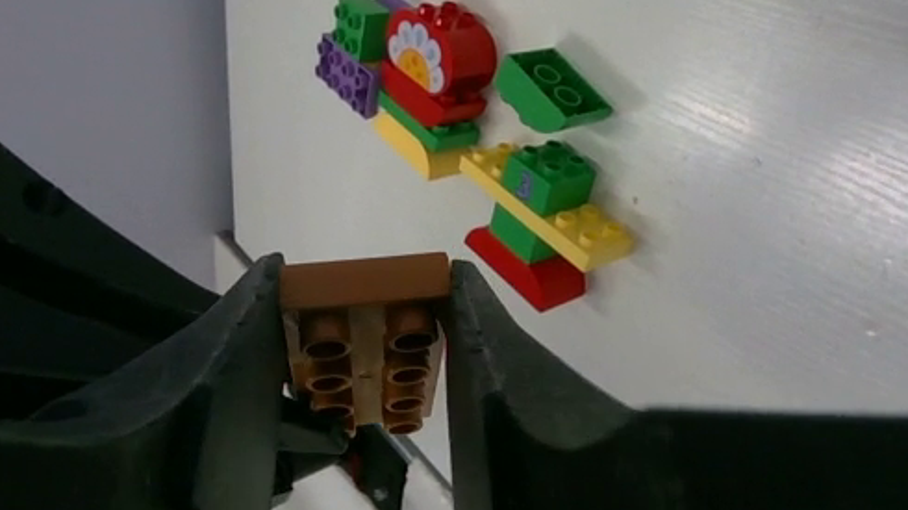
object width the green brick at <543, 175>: 4 centimetres
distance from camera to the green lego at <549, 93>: 34 centimetres
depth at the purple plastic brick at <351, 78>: 46 centimetres
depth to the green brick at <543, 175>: 35 centimetres
